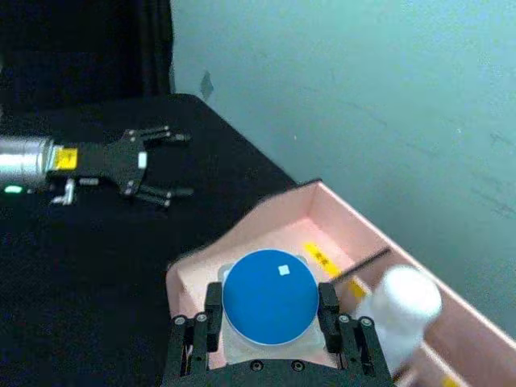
Question: Find the true width of the yellow label located at (67, 155). (in mm) A rough figure will do.
Answer: 21 millimetres.

Question: I want to know how far the yellow label located at (67, 155) is from the camera. (in mm) A rough figure will do.
Answer: 337 millimetres.

